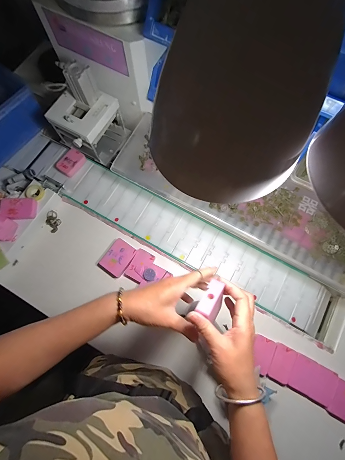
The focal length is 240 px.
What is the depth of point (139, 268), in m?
0.560
